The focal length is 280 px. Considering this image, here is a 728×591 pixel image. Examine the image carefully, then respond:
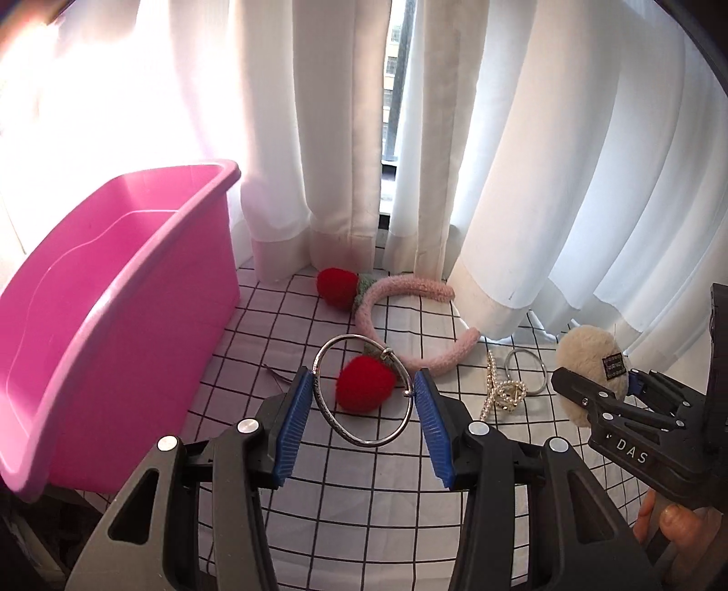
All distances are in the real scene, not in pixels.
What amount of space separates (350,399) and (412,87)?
0.327 metres

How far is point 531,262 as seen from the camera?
26.6 cm

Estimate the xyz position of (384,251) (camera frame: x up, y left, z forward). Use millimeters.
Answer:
(81, -32, 421)

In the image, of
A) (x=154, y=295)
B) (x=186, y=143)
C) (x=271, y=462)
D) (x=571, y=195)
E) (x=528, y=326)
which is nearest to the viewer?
(x=271, y=462)

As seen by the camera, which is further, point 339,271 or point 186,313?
point 339,271

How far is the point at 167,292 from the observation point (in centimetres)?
18.5

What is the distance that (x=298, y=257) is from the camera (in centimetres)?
39.4

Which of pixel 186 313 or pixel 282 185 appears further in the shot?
pixel 282 185

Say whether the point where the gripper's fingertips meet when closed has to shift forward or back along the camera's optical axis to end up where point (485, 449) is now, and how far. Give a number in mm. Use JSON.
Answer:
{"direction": "back", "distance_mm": 66}

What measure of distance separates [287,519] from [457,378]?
0.247 metres

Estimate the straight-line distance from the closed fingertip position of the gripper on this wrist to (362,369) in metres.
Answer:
0.150

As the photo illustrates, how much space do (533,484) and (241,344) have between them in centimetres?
32.7

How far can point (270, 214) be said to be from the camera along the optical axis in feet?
1.057

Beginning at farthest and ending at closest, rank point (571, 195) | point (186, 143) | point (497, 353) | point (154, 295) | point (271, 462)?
point (497, 353), point (186, 143), point (571, 195), point (154, 295), point (271, 462)

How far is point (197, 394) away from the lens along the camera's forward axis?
26.6 cm

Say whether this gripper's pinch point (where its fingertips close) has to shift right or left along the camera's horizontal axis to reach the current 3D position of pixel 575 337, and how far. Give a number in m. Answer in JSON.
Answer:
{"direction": "right", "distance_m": 0.150}

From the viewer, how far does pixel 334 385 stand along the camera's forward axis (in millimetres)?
298

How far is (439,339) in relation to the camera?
0.354 meters

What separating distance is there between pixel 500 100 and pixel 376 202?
0.665 ft

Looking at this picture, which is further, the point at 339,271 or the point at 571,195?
the point at 339,271

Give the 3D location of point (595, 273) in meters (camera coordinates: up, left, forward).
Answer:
(0.042, -0.316, 0.281)

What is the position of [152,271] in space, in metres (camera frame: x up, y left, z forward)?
(0.024, 0.151, 0.157)

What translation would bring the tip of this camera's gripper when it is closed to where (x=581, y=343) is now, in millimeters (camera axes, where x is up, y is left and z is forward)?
(8, -150, 18)

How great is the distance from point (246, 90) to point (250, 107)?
20mm

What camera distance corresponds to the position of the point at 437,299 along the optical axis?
0.395 m

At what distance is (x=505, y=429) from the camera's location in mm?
274

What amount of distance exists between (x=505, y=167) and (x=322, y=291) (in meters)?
0.269
